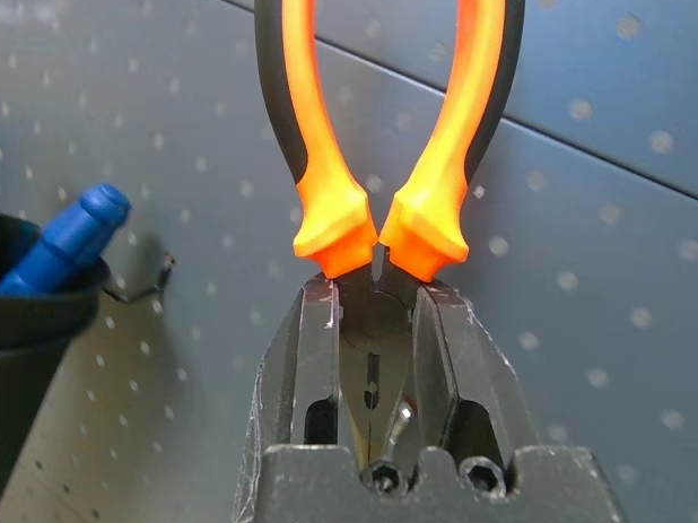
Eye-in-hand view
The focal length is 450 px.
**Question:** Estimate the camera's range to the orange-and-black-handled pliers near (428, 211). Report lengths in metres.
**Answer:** 0.096 m.

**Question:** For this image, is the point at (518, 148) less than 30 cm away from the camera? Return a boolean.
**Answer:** true

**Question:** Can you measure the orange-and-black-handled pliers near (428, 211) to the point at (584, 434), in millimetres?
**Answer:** Around 111 mm, point to point.

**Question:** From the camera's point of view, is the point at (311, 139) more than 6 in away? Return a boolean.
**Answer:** false

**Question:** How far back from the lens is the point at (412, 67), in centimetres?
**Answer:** Roughly 15.7 cm from the viewpoint.

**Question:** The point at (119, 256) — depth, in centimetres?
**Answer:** 21.9 cm from the camera.

